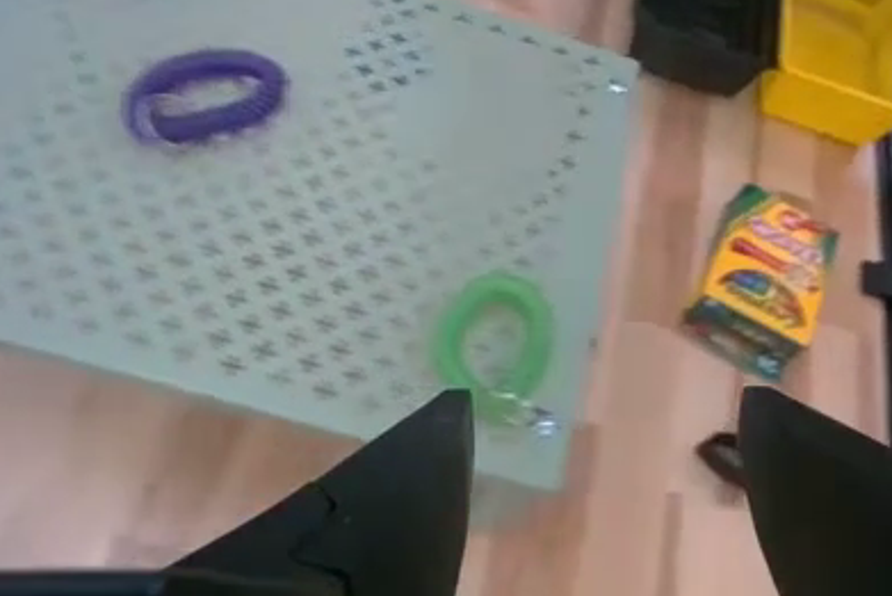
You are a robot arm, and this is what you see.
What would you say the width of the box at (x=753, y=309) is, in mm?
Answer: 75 millimetres wide.
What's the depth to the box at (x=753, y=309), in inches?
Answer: That's 17.7 inches.
